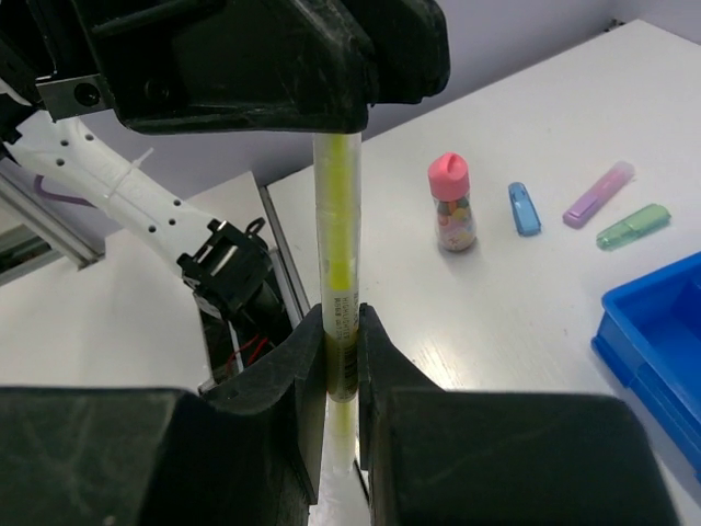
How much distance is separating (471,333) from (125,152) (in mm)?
554

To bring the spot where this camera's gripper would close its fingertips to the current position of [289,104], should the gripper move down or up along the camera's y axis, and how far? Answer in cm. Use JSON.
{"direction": "up", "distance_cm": 4.7}

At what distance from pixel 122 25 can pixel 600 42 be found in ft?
2.729

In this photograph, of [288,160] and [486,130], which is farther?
[288,160]

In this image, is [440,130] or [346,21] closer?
[346,21]

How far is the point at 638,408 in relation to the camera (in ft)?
1.247

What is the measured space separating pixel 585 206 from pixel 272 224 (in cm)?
43.0

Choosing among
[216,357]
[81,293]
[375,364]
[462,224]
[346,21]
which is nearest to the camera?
[346,21]

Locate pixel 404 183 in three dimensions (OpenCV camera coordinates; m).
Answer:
(0.065, -0.111, 0.628)

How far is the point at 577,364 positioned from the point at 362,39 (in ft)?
1.422

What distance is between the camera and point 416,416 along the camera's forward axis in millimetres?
33

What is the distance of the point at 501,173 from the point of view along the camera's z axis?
1.943ft

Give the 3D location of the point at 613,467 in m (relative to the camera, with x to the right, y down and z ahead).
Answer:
(0.018, 0.015, 0.030)

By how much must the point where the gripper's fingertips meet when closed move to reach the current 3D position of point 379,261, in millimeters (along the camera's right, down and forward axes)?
(31, -17, 405)

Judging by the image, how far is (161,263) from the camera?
2.136 ft

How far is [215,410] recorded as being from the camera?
41mm

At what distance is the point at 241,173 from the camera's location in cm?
72.8

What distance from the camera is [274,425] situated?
0.205 feet

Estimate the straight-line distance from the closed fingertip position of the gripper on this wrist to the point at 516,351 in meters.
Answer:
0.344

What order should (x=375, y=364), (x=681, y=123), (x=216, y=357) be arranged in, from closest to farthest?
1. (x=375, y=364)
2. (x=216, y=357)
3. (x=681, y=123)

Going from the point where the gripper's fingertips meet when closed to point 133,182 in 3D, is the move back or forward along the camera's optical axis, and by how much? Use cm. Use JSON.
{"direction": "forward", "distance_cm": 26.4}

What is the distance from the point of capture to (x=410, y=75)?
6.7 centimetres

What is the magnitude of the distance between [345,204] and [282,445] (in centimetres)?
4.9

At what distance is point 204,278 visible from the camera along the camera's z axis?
412 mm

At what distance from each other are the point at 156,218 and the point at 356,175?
0.379 meters

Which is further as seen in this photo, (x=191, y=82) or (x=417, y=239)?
(x=417, y=239)

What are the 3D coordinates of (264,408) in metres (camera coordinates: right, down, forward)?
(-0.014, 0.022, 0.062)
